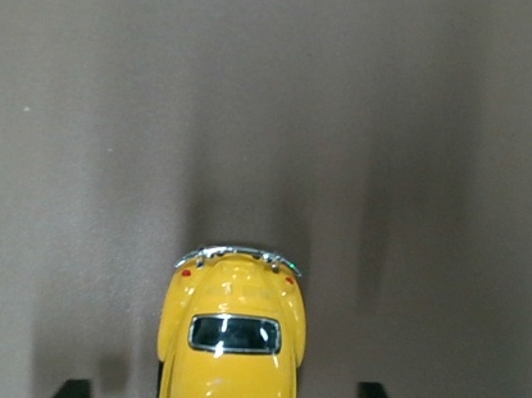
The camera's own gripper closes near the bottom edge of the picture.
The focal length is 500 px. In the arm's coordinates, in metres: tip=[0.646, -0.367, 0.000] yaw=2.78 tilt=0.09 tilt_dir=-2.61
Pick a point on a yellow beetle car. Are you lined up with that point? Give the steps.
Yellow beetle car: at (226, 389)
Where the gripper would land: (225, 396)
Offset right in the picture ≈ 0.000 m
Offset up in the picture ≈ 0.013 m
Picture right, in the arm's axes = (cos(yaw), sin(yaw)) = (cos(2.78), sin(2.78)) = (-0.935, 0.354)
Picture up, in the arm's axes = (-sin(yaw), cos(yaw)) = (-0.354, -0.935)
Move = offset right × picture right + offset up × picture up = 0.000 × (-0.935, 0.354) + 0.013 × (-0.354, -0.935) = (-0.005, -0.012) m
New position = tip + move = (0.646, -0.367) + (-0.005, -0.012) = (0.641, -0.379) m
Length of the move = √((-0.005)² + (-0.012)²) = 0.013 m
Lined up (within 0.02 m)? 0.013 < 0.02, so yes
